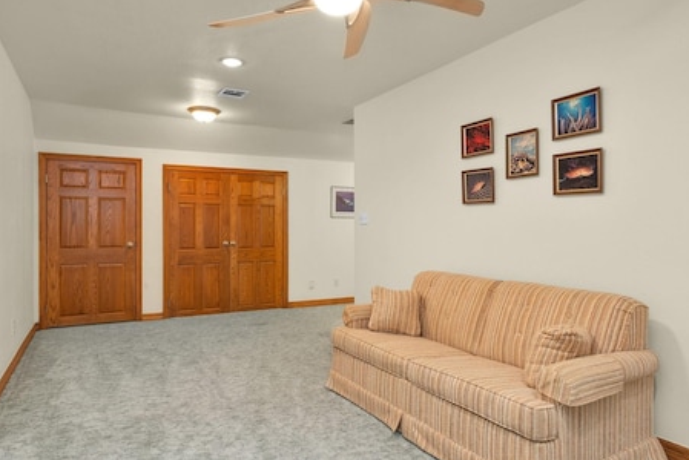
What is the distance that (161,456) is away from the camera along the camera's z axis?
242 centimetres

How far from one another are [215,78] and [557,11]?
102 inches

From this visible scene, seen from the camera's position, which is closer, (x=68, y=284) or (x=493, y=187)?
(x=493, y=187)

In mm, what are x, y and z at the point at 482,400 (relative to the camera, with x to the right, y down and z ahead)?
(603, 749, 2134)

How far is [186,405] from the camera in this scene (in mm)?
3119

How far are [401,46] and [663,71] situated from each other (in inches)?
63.0

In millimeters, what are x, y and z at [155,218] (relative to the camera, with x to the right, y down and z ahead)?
(-2404, -144, 6238)

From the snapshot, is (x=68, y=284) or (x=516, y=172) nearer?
(x=516, y=172)

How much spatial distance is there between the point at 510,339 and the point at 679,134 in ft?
4.30

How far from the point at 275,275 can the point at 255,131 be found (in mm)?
2162

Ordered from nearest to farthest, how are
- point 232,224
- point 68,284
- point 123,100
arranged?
point 123,100 < point 68,284 < point 232,224

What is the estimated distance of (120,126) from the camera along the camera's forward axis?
5454 millimetres

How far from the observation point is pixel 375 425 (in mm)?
2800

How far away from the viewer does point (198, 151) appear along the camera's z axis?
6.46 metres

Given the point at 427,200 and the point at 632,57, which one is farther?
the point at 427,200

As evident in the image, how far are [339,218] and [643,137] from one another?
17.4ft

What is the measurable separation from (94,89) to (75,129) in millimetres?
1355

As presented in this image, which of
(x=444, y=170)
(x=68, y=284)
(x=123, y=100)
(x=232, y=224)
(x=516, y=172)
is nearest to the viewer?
(x=516, y=172)

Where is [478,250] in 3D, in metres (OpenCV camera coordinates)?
(0.94, 0.15, 3.47)

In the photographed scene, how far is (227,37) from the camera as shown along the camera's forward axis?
322 cm

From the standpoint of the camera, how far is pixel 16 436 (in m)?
2.63

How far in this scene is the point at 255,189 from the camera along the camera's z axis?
22.7 ft

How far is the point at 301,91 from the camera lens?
4.40m
